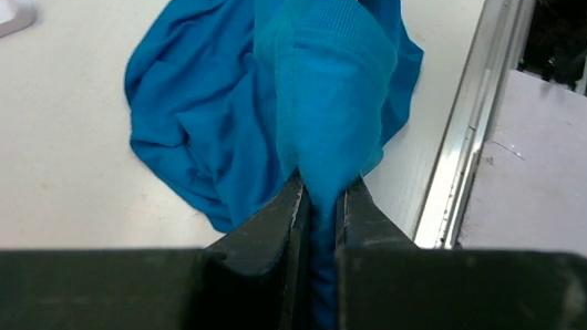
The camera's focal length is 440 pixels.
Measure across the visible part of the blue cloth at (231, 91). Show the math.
Actual size ≈ 27.9 cm
Edges: (128, 63), (392, 135)
Apparent size = √((392 - 128)² + (135 - 63)²) = 274 px
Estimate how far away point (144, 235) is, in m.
0.409
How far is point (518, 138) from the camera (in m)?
0.457
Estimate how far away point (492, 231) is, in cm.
42.3
